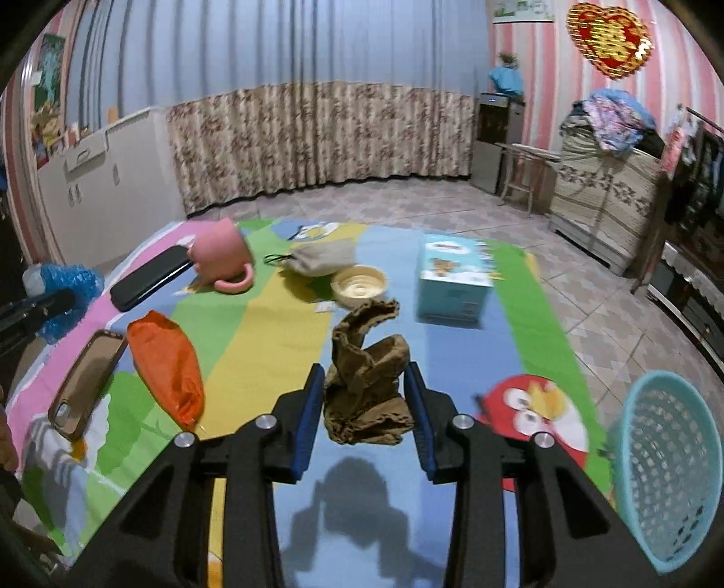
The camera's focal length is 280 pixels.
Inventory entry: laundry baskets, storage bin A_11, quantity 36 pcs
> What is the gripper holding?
A crumpled piece of brown paper
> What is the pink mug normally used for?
It is normally used for drinking beverages such as coffee or tea.
> whats closer to the camera the crumpled brown paper wad at 366,379 or the black case at 149,276
The crumpled brown paper wad
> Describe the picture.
A gripper holds something brown and crumpled above a colorful cartoon-printed cloth with a pink mug, phone case, box and other items on it, in a room with curtains and a tiled floor.
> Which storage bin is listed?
The listed storage bin is A_11.
